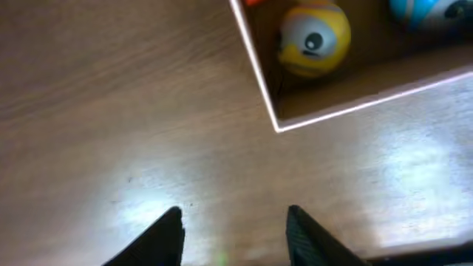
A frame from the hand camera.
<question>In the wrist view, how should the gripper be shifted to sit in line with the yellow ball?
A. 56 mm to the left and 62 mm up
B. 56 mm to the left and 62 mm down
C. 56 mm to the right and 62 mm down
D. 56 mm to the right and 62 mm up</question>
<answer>D</answer>
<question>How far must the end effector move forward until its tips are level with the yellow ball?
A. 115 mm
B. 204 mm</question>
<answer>A</answer>
